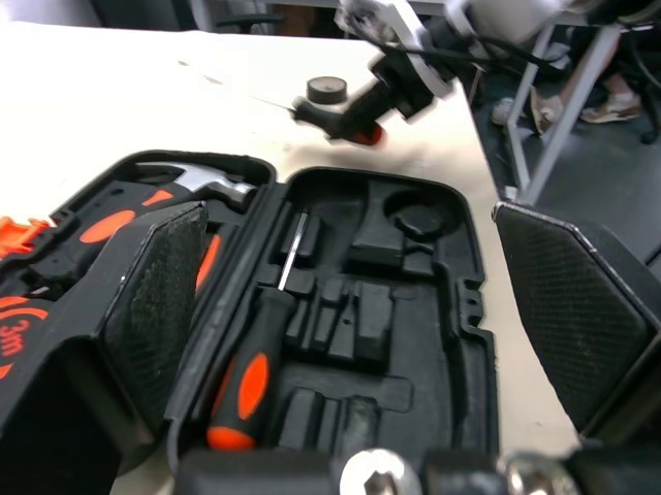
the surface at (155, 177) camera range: 34.8 centimeters
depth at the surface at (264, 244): 26.9 centimeters
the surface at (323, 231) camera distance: 30.3 centimeters
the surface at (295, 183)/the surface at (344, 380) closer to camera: The surface at (344, 380)
